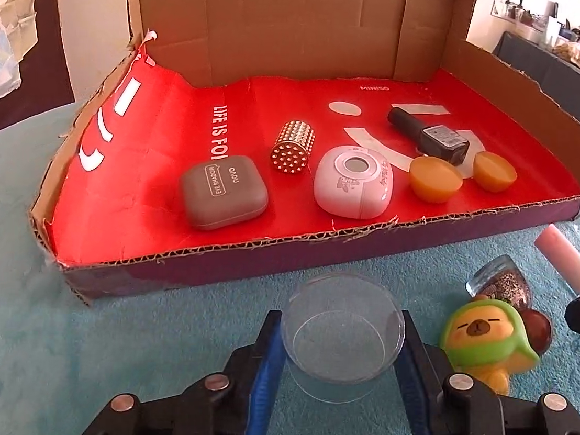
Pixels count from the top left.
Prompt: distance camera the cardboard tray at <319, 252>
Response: Around 14.3 centimeters

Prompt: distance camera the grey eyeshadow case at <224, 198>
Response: Around 16.6 centimeters

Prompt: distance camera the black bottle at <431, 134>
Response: Around 23.5 centimeters

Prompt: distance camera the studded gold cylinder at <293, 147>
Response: Around 19.5 centimeters

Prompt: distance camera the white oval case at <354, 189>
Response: Around 17.4 centimeters

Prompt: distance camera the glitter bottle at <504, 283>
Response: Around 14.6 centimeters

